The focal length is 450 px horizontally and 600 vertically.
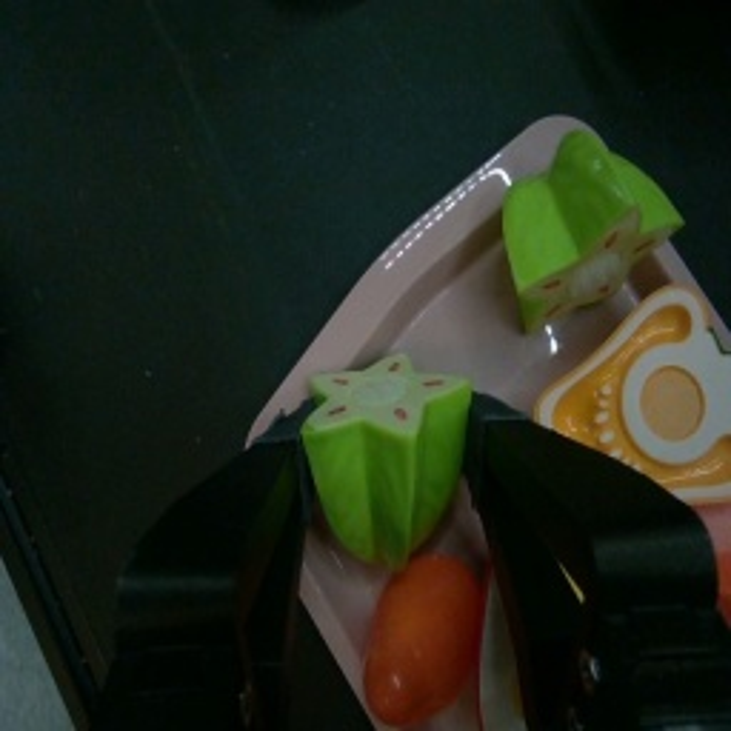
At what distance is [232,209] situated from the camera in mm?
161

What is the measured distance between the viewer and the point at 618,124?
0.158 metres

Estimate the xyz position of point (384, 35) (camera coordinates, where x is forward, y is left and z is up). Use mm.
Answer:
(163, -6, 90)

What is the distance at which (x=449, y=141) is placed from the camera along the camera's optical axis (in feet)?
0.523

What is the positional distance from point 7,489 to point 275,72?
147mm

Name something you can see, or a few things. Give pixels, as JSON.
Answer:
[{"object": "pale pink oblong plastic plate", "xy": [432, 258]}, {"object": "orange rounded toy fruit", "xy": [424, 638]}]

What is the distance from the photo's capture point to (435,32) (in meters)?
0.162

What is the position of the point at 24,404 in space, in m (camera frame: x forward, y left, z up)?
(0.156, 0.121, -0.011)

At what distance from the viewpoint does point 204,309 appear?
15.8cm

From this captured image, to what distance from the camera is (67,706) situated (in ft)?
0.505

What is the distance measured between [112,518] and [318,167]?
4.58 inches

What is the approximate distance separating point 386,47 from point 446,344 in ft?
0.279

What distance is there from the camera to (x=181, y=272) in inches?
6.23

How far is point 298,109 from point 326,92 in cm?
1.1

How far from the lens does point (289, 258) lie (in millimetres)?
159
